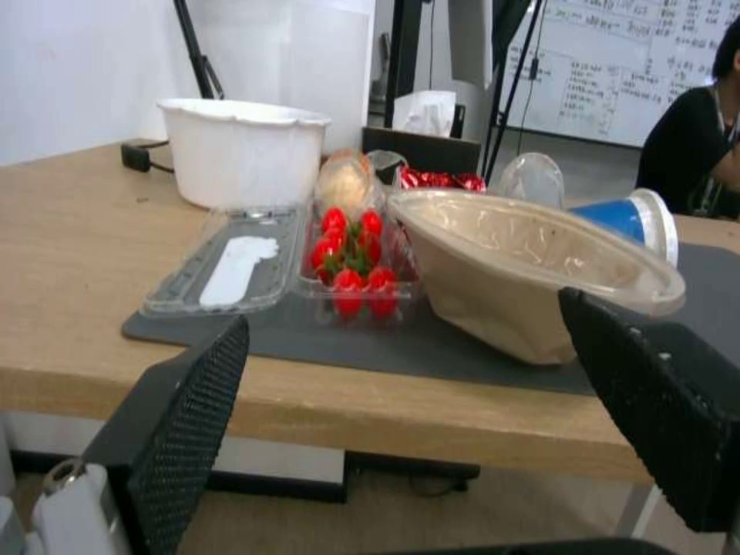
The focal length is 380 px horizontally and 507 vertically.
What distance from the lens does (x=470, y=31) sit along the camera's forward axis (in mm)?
1283

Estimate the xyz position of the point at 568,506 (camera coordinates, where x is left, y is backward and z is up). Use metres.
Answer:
(-0.619, -1.171, -0.518)

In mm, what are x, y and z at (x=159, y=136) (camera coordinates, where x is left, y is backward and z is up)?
(456, -795, 243)

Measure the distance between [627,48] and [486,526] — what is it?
247.1 centimetres

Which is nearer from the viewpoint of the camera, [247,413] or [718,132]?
[247,413]

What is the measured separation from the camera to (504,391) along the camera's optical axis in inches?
9.34

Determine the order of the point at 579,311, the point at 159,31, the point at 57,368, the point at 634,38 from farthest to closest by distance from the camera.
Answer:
the point at 634,38, the point at 159,31, the point at 57,368, the point at 579,311

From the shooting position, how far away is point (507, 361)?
0.869 feet

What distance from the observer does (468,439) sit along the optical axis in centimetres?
21.1

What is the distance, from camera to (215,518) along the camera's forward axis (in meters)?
1.00

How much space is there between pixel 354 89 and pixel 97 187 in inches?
17.86

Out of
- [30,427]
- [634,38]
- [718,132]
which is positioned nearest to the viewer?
[30,427]

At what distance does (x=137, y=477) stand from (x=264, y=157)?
40.9cm

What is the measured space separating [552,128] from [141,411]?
285.2 cm

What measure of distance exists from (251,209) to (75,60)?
23.85 inches

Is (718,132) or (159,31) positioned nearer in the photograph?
(159,31)

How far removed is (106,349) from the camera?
8.91 inches

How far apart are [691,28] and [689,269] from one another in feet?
8.92

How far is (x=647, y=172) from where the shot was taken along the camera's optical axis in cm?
176.1

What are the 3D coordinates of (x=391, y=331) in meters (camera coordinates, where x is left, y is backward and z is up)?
(-0.015, -0.279, -0.025)

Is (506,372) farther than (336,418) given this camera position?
Yes

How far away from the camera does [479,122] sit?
2.66m

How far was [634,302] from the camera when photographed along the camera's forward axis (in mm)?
201
